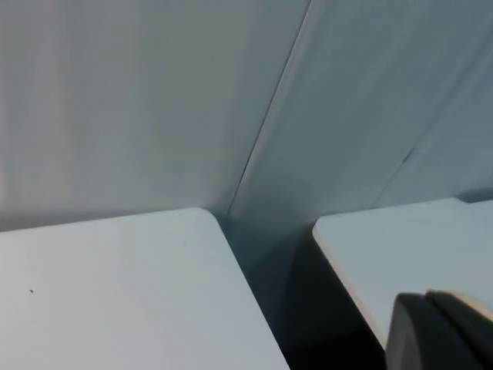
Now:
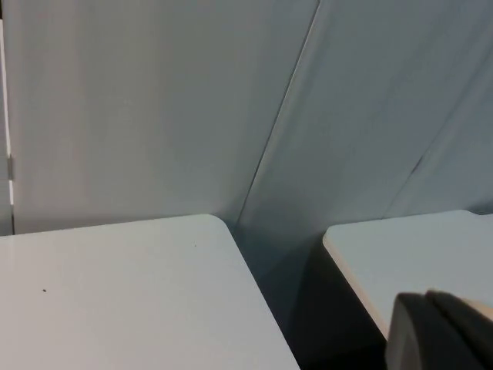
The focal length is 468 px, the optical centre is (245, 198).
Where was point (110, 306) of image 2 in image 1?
[98, 307]
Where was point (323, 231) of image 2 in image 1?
[312, 222]
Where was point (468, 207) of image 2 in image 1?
[457, 195]
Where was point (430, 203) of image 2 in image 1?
[419, 192]
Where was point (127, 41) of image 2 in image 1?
[111, 36]
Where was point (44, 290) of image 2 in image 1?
[31, 291]
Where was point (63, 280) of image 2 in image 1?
[49, 280]
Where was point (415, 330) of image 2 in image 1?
on the gripper
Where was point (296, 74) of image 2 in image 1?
[287, 68]
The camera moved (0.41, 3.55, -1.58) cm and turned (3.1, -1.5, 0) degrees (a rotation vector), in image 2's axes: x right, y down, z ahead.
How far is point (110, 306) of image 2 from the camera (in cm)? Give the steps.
Match in image 1: (98, 307)
Lens distortion: small
Corrected for the turn = (98, 307) rotated by (-3.1, 1.5, 0) degrees = (109, 333)
Shift in y = 333 − 306 = 27 px
Pixels from centre = 333 − 198 = 135 px
Depth = (focal length × move down − pixels from centre × move ahead) ÷ shift = (468 × 3.55 − 135 × (-1.58)) ÷ 27 = (1661.4 − (-213.3)) ÷ 27 = 1874.7 ÷ 27 = 69.4 cm
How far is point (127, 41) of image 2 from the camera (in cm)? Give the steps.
Match in image 1: (111, 36)
Lens distortion: small
Corrected for the turn = (111, 36) rotated by (-3.1, 1.5, 0) degrees = (126, 65)
Shift in y = 65 − 41 = 24 px
Pixels from centre = 65 − 198 = -133 px
Depth = (focal length × move down − pixels from centre × move ahead) ÷ shift = (468 × 3.55 − (-133) × (-1.58)) ÷ 24 = (1661.4 − 210.14) ÷ 24 = 1451.26 ÷ 24 = 60.5 cm
